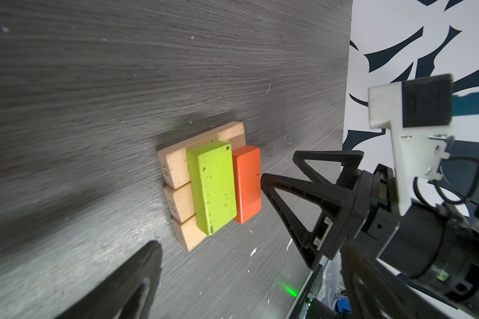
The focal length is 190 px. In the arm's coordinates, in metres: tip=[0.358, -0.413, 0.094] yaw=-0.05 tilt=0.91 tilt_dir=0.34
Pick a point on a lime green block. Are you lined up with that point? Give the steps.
Lime green block: at (212, 185)
Spot straight below the gripper: (182, 212)
Gap right in the picture ≈ 0.014 m
Gap up in the picture ≈ 0.018 m
Picture right, in the arm's axes = (cos(yaw), sin(yaw)) = (cos(-0.05), sin(-0.05)) = (0.999, -0.050)
Picture up, in the arm's axes = (-sin(yaw), cos(yaw)) = (0.050, 0.999)
Move = gap right × picture right + gap up × picture up = 0.014 × (0.999, -0.050) + 0.018 × (0.050, 0.999) = (0.015, 0.017) m
Goal = tip + move = (0.358, -0.413) + (0.015, 0.017) = (0.373, -0.396) m
Length of the move = √(0.015² + 0.017²) = 0.023 m
Lined up (within 0.02 m)? 0.023 ≥ 0.02, so no
